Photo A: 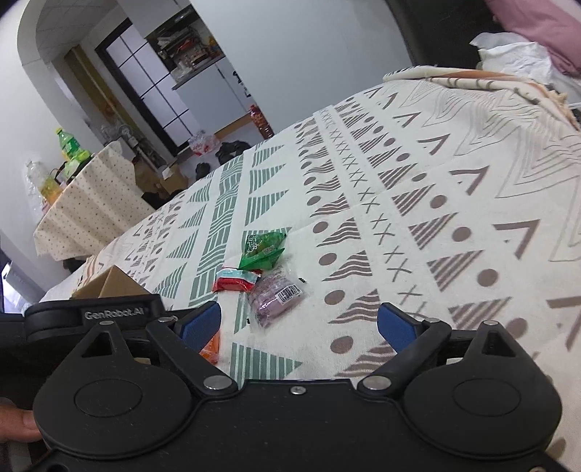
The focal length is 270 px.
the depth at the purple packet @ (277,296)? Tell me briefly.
I'd estimate 9.0 inches.

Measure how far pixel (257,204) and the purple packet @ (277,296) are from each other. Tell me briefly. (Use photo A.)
About 7.5 inches apart.

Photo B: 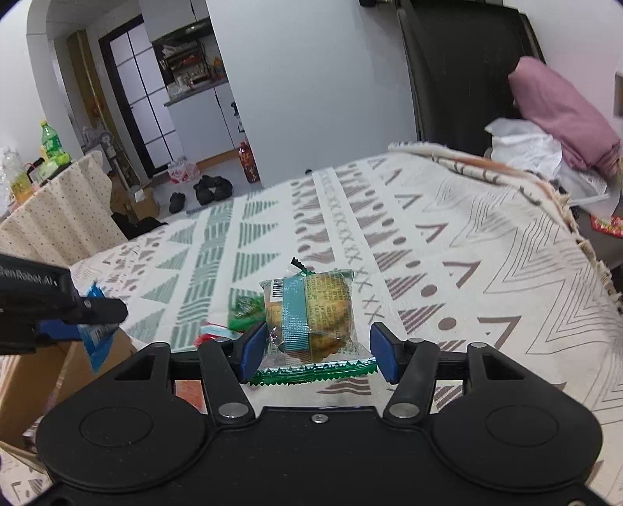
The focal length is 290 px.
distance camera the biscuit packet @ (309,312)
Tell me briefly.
5.2 inches, roughly.

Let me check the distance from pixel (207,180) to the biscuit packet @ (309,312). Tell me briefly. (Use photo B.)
Approximately 80.3 inches.

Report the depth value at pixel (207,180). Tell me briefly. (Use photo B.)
Somewhere near 75.6 inches.

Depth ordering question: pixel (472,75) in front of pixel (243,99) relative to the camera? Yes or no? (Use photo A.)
Yes.

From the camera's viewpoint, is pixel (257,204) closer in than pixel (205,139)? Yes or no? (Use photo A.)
Yes.

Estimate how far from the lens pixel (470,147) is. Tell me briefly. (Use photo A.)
Approximately 9.4 inches.

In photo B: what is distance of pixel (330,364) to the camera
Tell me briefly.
4.6 inches, roughly.

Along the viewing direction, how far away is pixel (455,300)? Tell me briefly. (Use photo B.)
10.1 inches or so.

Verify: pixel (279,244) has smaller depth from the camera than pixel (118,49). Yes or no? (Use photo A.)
Yes.

